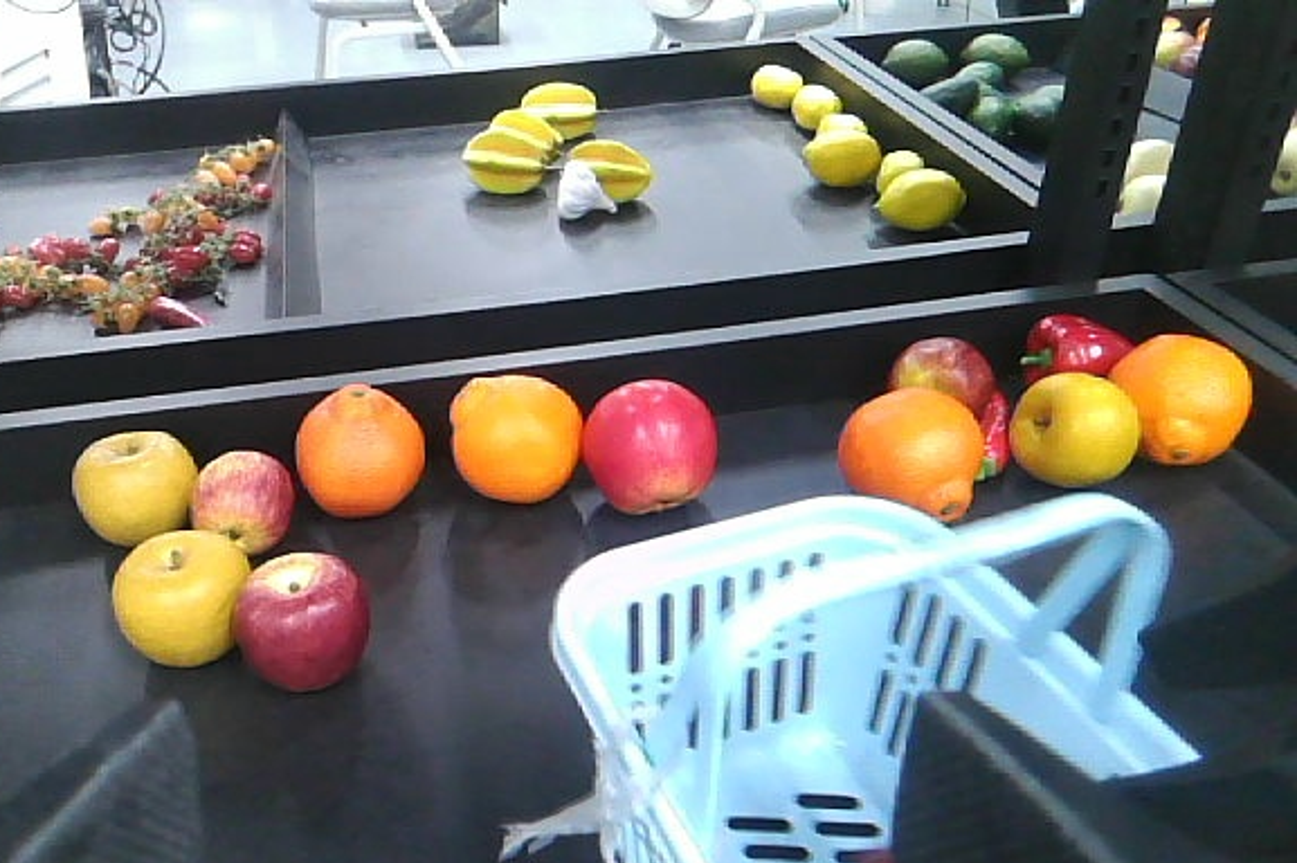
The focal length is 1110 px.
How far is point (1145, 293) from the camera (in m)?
0.91
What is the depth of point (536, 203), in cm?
128.5
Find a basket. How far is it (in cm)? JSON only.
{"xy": [774, 785], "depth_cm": 59.1}
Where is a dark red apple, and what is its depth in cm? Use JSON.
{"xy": [949, 365], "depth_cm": 82.3}
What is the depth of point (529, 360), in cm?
84.6
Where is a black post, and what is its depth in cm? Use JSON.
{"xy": [1113, 46], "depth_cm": 82.4}
